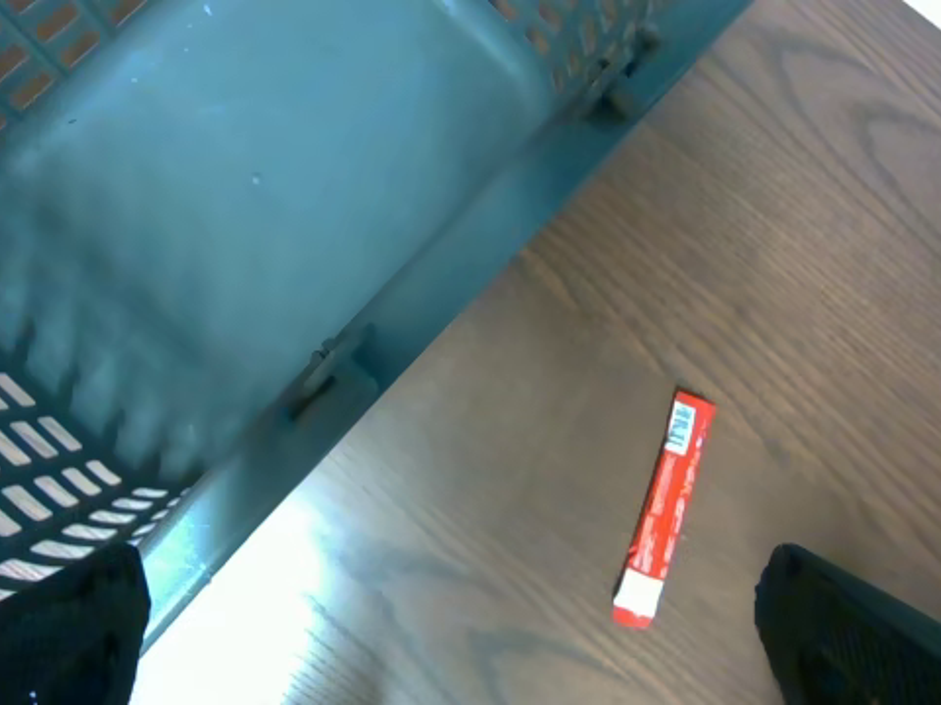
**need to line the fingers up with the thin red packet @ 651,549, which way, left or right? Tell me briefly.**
The thin red packet @ 651,549? right.

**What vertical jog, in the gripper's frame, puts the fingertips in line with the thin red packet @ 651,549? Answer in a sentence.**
Move 23.3 cm down.

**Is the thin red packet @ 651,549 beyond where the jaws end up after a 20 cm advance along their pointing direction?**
yes

